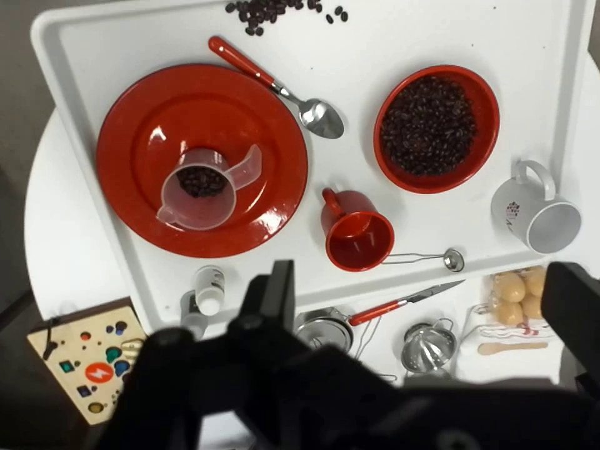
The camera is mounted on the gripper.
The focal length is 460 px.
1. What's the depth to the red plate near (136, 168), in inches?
22.7 inches
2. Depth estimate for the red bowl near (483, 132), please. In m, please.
0.599 metres
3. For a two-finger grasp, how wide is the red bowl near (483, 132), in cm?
16.3 centimetres
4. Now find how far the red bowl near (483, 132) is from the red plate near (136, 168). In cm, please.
44.7 centimetres
